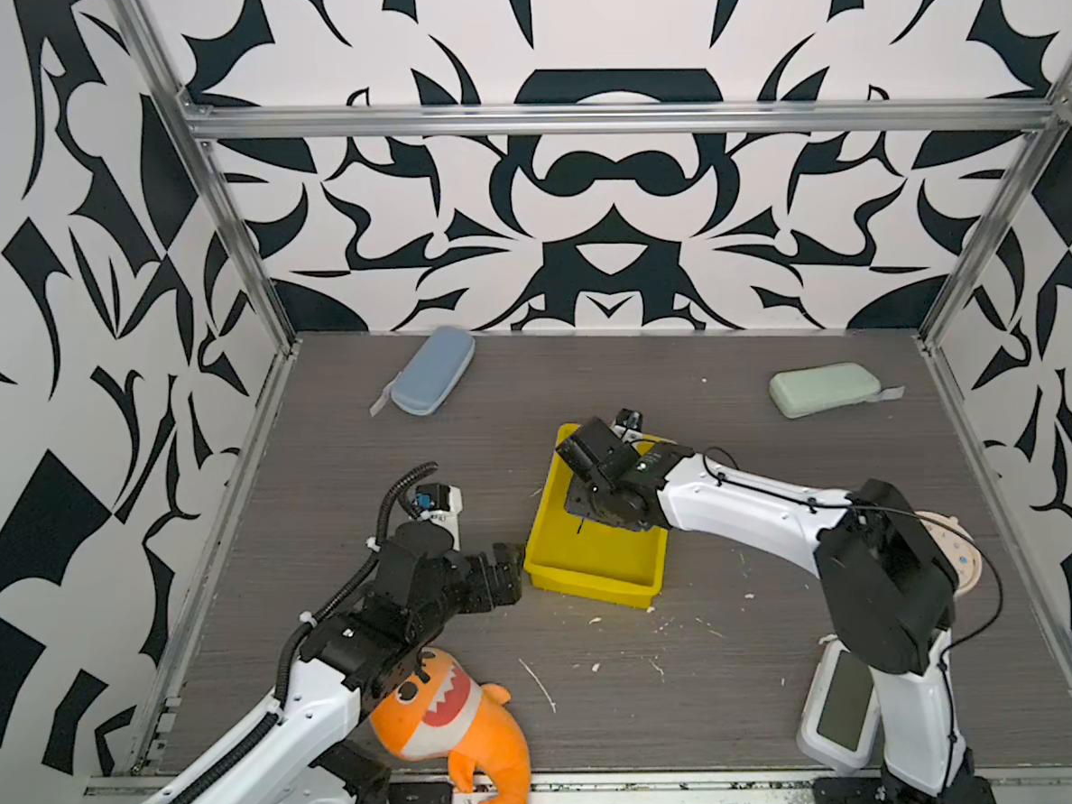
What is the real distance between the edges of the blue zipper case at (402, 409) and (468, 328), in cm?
18.7
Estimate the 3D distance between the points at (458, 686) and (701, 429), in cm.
57.9
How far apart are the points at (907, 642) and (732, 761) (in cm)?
37.5
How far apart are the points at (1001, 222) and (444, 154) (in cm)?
86.9
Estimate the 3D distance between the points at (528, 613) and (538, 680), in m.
0.089
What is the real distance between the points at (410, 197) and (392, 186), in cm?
3.0
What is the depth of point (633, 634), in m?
0.891
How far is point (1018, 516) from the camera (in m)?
1.053
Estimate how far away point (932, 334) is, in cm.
125.4
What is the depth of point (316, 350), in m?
1.231
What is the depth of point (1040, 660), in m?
0.876
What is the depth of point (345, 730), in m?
0.561
